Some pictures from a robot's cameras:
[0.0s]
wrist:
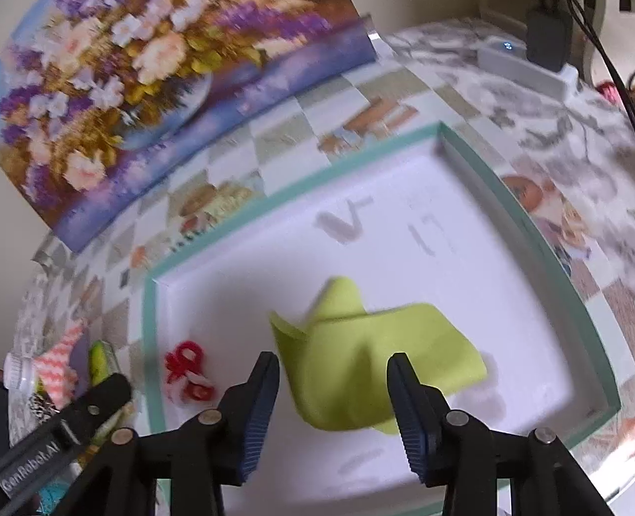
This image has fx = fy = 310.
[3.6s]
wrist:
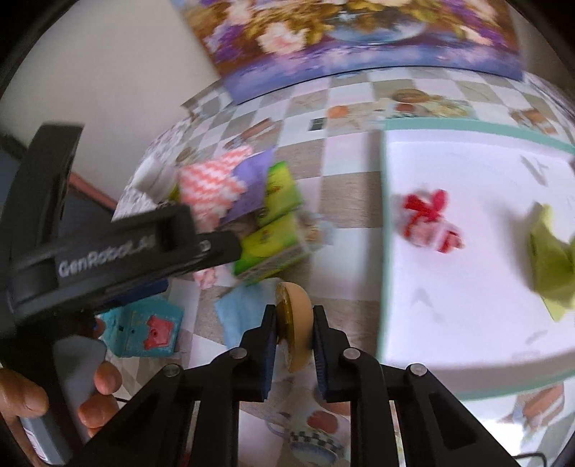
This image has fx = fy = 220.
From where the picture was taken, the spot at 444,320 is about five inches away.
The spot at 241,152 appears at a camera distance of eleven inches.
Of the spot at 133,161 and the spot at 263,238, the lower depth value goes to the spot at 263,238.
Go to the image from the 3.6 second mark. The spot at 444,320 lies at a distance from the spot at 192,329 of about ten inches.
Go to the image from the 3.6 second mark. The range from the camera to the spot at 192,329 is nine inches.
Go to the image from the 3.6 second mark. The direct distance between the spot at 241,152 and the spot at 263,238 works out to six inches.
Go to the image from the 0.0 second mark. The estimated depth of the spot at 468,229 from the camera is seven inches.
